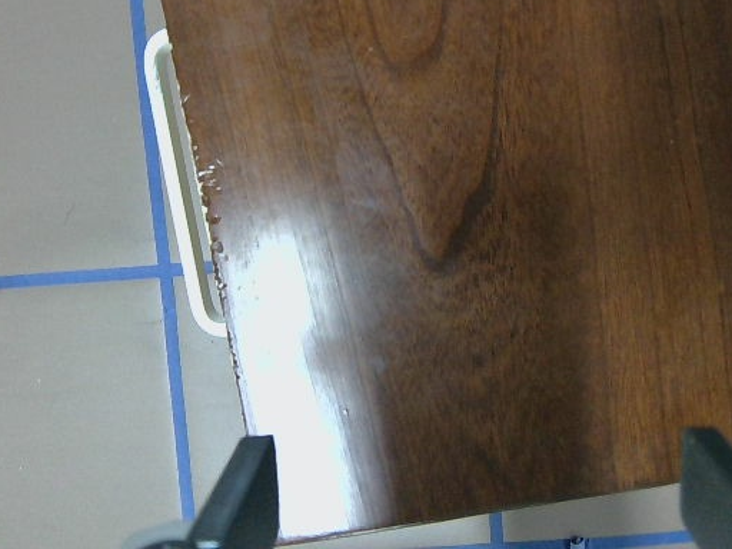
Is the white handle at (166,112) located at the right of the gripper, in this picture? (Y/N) N.
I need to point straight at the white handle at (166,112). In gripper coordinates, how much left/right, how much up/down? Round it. You'd move 16 centimeters left and 9 centimeters up.
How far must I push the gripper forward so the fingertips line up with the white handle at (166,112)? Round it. Looks like 22 centimeters.
